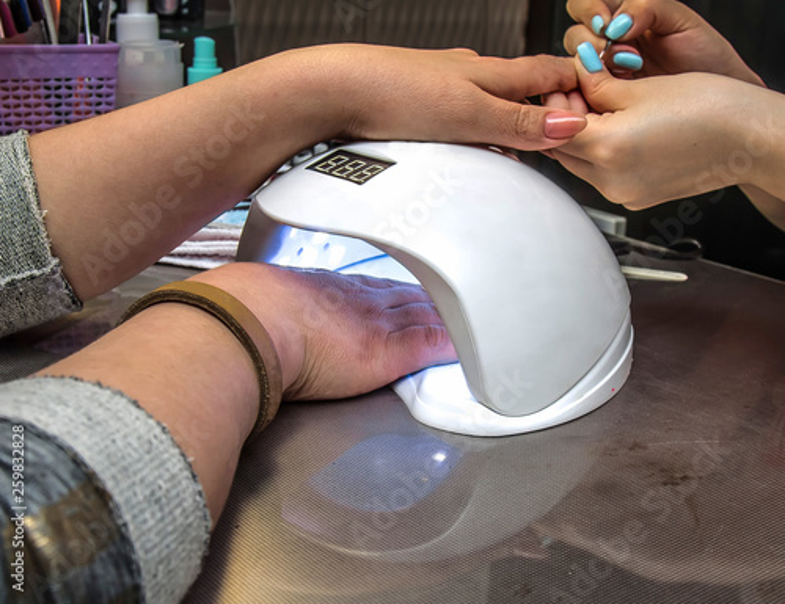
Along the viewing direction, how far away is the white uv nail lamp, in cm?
~51.9 cm
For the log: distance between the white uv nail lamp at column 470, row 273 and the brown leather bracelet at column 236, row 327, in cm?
~10.3 cm
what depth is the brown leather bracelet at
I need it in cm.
~51.5 cm
